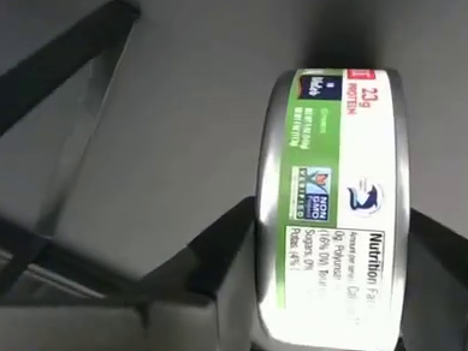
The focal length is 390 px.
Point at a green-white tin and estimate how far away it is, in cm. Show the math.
Position in the image: (331, 207)
Endpoints: (258, 209), (407, 214)
Apparent size = sqrt((407 - 258)^2 + (214 - 209)^2) = 149 px
True size ≈ 3.2 cm
Depth = focal length * true size / apparent size = 390 * 3.2 / 149 = 8.4 cm
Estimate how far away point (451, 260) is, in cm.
6.9
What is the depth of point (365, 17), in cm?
13.1
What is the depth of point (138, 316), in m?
0.035
